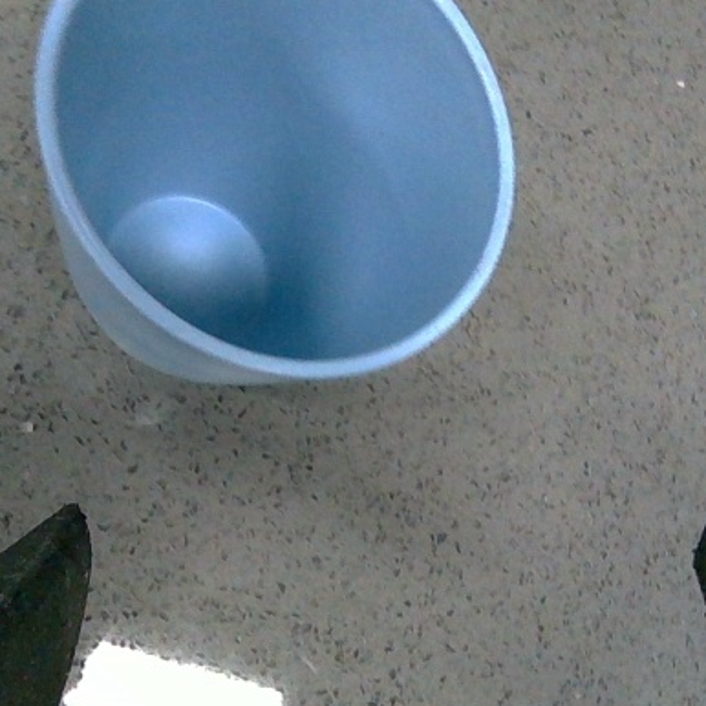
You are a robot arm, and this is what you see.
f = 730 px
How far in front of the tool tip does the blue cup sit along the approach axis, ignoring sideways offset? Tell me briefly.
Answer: Close to 10.6 centimetres.
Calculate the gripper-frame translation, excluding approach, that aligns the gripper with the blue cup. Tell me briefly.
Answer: It needs 2.1 centimetres left and 3.5 centimetres up.
